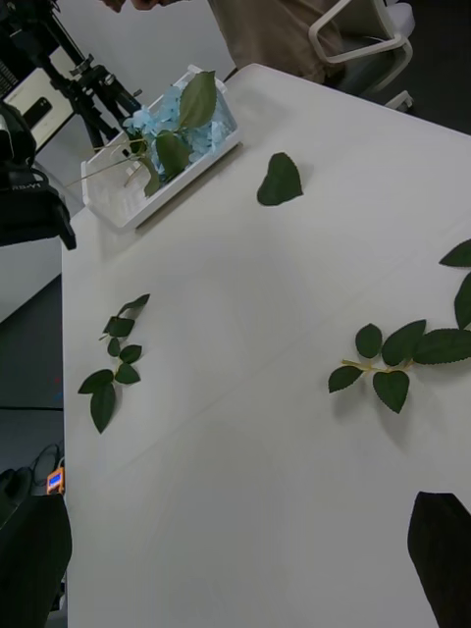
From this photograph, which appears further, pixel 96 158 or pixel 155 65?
pixel 155 65

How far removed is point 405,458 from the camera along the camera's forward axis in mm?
337

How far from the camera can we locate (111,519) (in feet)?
1.567

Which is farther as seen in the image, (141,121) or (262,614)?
(141,121)

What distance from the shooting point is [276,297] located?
526 mm

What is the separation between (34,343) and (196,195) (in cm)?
223.2

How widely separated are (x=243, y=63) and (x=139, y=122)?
1.620 ft

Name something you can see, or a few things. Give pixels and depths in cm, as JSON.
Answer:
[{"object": "blue flowers", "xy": [163, 124], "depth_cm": 82.9}]

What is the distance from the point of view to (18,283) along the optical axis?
2817 millimetres

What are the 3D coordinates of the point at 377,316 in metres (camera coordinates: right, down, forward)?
(0.163, 0.001, 0.427)

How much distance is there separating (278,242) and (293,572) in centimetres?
41.8

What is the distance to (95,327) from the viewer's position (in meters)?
0.744

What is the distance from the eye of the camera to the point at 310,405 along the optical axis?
0.414 metres

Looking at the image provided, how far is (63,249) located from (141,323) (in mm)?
551

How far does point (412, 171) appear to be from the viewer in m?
0.512

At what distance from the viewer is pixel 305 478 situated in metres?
0.376

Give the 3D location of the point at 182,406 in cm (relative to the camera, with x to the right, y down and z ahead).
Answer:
(-6.4, 12.2, 51.3)

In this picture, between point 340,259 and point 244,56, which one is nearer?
point 340,259
